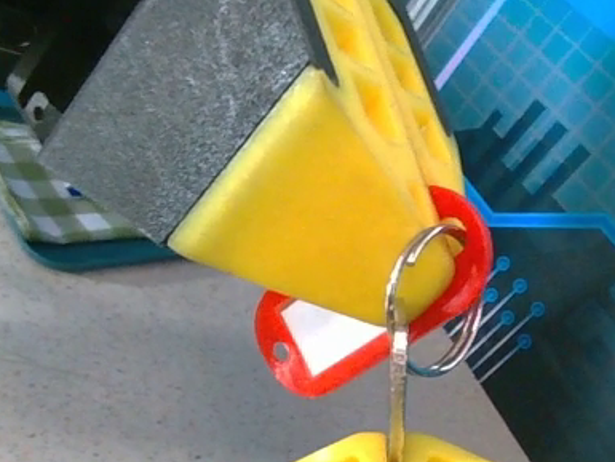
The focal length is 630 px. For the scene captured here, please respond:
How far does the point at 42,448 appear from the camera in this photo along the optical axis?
45.2cm

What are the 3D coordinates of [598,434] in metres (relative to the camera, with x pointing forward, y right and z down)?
(0.654, 0.320, 0.224)

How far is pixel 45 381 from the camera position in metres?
0.491

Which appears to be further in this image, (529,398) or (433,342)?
(433,342)

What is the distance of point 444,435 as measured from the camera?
668 millimetres

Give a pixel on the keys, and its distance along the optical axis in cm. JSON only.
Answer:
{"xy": [393, 395], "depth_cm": 8.5}

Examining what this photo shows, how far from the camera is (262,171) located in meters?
0.085

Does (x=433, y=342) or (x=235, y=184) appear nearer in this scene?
(x=235, y=184)

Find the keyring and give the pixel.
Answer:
(438, 307)

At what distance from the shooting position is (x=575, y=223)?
27.41 inches

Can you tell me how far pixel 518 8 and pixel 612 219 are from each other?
11.99 inches

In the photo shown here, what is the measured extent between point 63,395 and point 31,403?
0.075 feet

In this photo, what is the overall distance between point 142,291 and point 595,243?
485 millimetres

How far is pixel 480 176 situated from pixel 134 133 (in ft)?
2.471

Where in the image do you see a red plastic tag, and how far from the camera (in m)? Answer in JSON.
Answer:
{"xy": [344, 344], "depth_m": 0.113}

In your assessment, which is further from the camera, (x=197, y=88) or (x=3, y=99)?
(x=3, y=99)

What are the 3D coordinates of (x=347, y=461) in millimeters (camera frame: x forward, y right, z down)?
(81, 5, 30)

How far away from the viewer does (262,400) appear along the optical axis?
581 millimetres

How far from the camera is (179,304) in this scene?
61.8 centimetres

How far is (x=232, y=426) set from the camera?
543mm
